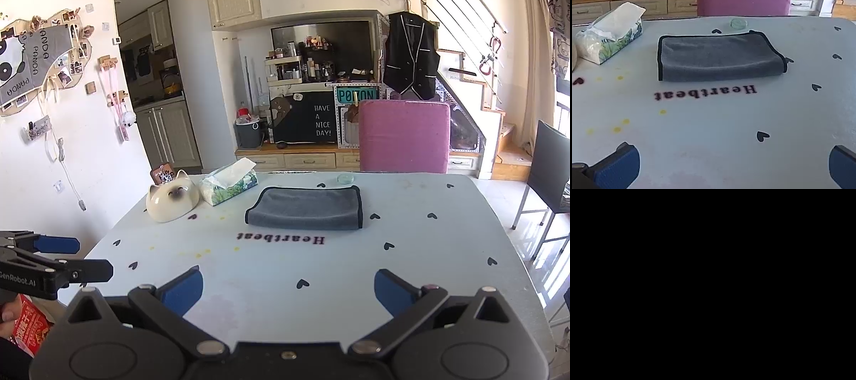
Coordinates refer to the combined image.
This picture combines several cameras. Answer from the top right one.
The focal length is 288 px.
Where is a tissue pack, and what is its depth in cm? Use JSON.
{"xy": [611, 39], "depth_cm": 63.1}
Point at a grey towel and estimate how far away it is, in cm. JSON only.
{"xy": [717, 58], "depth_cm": 69.2}
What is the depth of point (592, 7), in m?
2.123
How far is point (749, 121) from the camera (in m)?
0.556
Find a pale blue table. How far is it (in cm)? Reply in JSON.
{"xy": [715, 127], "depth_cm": 53.2}
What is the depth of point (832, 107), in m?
0.613
